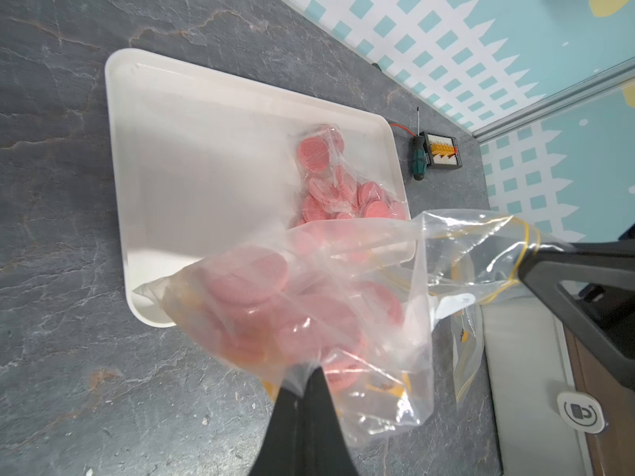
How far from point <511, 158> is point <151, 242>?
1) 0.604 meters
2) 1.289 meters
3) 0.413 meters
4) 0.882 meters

4

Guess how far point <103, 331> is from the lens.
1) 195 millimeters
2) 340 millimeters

1

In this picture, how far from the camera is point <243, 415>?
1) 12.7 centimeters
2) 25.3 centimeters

2

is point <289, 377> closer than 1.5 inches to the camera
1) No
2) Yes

1

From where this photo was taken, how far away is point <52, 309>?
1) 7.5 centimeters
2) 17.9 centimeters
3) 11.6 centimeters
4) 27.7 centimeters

2

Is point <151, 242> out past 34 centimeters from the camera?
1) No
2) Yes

1

